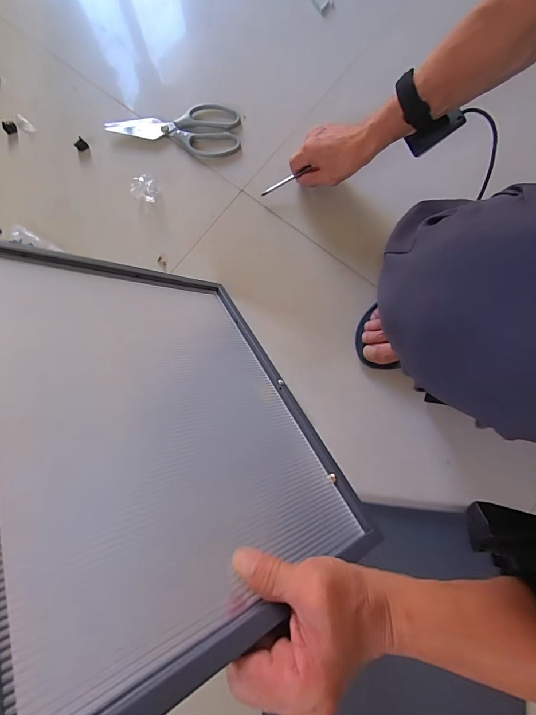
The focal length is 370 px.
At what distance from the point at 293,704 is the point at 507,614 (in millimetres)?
146

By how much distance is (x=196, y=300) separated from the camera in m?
0.478

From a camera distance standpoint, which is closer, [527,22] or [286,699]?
[286,699]

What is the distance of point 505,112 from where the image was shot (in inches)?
23.26

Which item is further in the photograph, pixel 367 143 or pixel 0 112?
pixel 0 112

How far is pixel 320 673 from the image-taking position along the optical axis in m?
0.237

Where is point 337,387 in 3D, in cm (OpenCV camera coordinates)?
(10.0, 3.5, 54.8)

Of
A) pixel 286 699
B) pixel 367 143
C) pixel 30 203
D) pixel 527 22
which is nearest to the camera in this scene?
pixel 286 699

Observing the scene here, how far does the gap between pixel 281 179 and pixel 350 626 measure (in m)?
0.516

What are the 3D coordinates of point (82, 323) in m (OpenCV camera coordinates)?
(-0.187, -0.040, 0.366)

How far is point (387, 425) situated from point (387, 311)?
0.363 metres

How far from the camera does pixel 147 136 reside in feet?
1.769

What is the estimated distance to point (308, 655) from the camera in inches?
9.52

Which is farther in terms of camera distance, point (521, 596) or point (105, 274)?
point (105, 274)

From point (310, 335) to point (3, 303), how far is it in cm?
38.1

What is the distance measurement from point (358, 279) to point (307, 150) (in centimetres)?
19.8

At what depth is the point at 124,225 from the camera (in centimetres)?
52.9

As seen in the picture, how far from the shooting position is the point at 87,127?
535 millimetres

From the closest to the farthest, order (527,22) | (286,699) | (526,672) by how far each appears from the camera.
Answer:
(286,699) → (526,672) → (527,22)

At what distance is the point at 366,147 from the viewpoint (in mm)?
445

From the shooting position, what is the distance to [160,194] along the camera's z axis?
0.535m

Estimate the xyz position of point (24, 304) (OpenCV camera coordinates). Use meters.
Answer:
(-0.224, -0.053, 0.332)

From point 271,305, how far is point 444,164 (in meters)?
0.351
